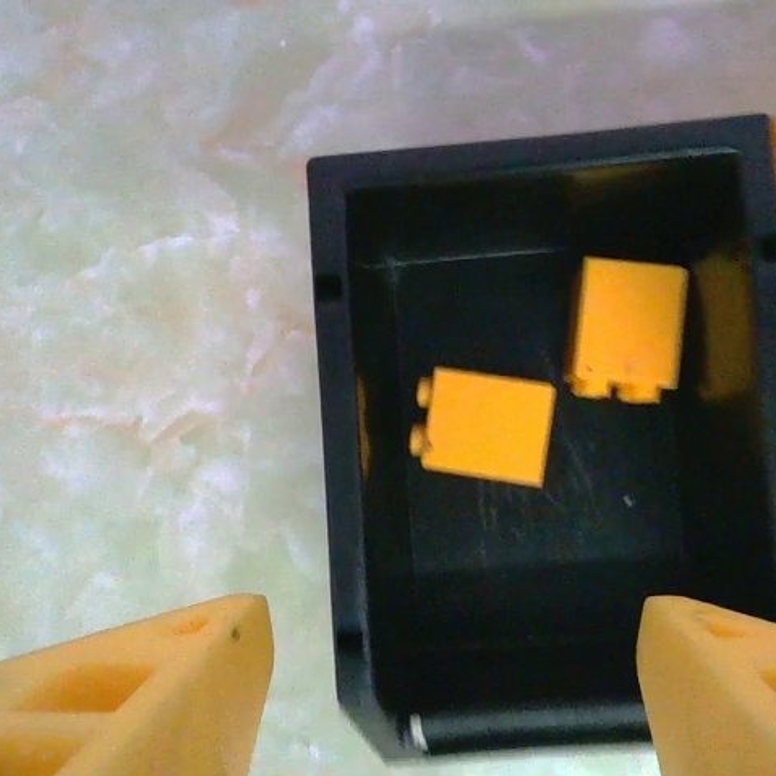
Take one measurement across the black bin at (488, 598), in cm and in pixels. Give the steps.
True span ≈ 17.8 cm
Edge pixels: (528, 139), (586, 740)
Span in pixels = √((586 − 528)² + (740 − 139)²) = 604 px
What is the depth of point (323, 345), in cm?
16.3
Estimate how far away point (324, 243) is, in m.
0.16
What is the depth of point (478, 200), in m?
0.18
